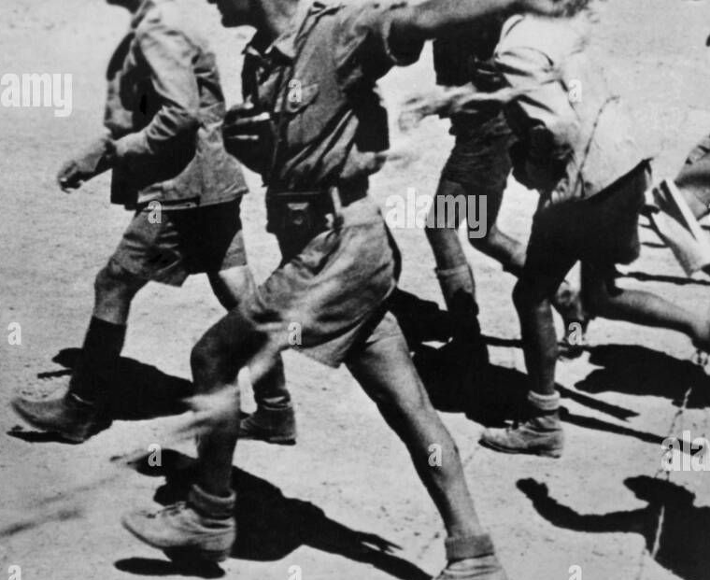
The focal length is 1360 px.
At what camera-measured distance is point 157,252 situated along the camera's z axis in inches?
205

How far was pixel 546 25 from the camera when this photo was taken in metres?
4.94

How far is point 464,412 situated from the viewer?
17.7ft

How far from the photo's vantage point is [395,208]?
526 centimetres

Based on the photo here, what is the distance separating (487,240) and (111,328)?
149 centimetres

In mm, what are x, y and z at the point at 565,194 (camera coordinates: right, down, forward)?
(802, -363, 5157)

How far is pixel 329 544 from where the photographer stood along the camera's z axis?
5137 millimetres

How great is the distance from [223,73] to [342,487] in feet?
5.43

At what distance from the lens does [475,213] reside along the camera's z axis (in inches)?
211

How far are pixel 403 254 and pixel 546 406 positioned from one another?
2.68 ft

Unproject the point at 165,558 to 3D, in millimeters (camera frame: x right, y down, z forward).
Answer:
(-692, 983, 5083)

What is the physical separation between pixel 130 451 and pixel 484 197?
5.51 feet

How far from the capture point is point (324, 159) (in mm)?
4829

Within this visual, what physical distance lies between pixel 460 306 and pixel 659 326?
2.56ft

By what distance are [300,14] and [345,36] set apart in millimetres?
223

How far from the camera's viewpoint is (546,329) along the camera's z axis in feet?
17.2

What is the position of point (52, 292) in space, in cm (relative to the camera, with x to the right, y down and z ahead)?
(-119, 1, 547)

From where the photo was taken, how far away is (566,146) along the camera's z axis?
16.8ft
